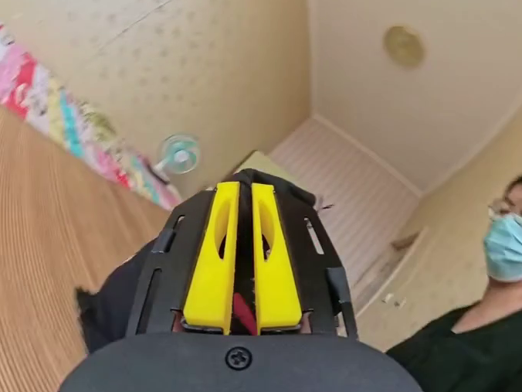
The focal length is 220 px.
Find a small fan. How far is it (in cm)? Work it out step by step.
Position in the image: (180, 154)
Endpoints: (160, 150), (198, 162)
Size in the image = sqrt((198 - 160)**2 + (162 - 150)**2) = 40 px
Real size ~ 35.1 cm
Distance from the camera = focal length * real size / size in the image = 220 * 35.1 / 40 = 193.1 cm
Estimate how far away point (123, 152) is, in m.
1.40
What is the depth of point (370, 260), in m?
2.53
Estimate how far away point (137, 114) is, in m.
1.60
